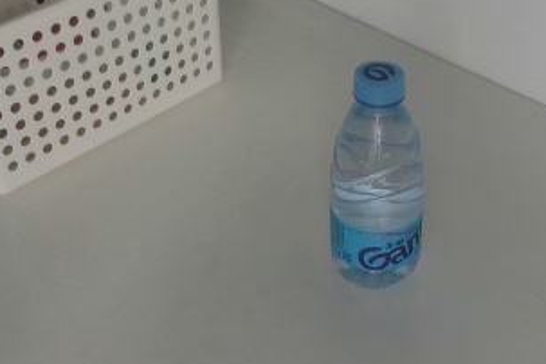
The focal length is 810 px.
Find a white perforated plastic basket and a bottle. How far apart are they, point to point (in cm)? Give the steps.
White perforated plastic basket: pixel (40, 33), depth ≈ 58.9 cm
Bottle: pixel (377, 161), depth ≈ 50.9 cm
Gap in the image plane ≈ 26.1 cm
Depth gap = 58.9 - 50.9 = 8.0 cm
Total distance = sqrt(gap in the image plane^2 + depth gap^2) = sqrt(26.1^2 + 8.0^2) = 27.3 cm
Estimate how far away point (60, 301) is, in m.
0.58
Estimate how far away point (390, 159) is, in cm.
51.1
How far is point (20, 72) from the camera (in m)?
0.59
